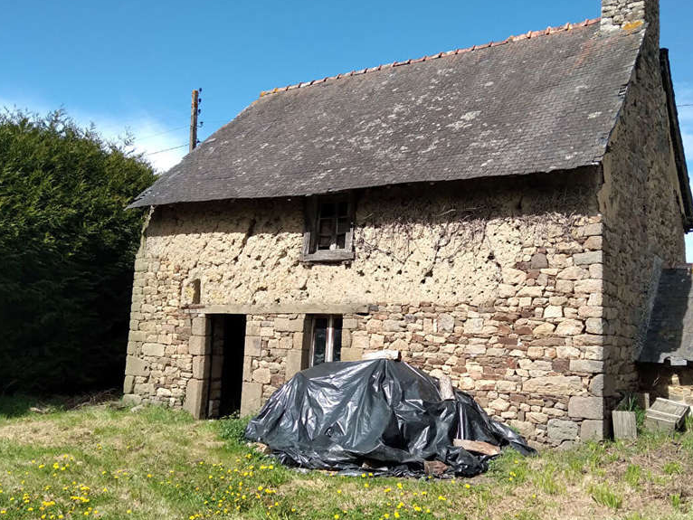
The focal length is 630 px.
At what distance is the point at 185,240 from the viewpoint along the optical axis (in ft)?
39.4

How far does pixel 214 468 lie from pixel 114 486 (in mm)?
1097

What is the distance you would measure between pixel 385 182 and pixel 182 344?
16.6 ft

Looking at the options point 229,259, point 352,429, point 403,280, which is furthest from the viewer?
point 229,259

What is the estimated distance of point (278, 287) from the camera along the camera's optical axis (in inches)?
424

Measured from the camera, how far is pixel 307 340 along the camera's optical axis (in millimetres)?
10374

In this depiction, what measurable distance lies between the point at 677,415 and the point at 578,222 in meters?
2.85

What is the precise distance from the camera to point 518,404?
834cm

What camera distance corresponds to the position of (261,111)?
1465 centimetres

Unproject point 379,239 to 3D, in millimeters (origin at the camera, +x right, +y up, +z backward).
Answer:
(528, 328, -9863)

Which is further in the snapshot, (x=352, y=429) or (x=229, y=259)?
(x=229, y=259)

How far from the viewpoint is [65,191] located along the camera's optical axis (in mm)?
13257

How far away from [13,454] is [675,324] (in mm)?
9365

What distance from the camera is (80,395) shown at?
13.1 meters

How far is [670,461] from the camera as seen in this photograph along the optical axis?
687 cm

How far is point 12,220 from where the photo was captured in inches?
466

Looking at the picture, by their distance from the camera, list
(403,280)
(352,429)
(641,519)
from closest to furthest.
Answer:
(641,519) < (352,429) < (403,280)

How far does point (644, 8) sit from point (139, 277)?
10442 millimetres

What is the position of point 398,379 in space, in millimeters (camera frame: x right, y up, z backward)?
(689, -1567, -8203)

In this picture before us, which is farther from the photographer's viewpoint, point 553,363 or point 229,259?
point 229,259

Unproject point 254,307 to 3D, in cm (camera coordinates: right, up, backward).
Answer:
(-156, -81, -1093)

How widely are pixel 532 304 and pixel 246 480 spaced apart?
4312 mm

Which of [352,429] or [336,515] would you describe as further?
[352,429]
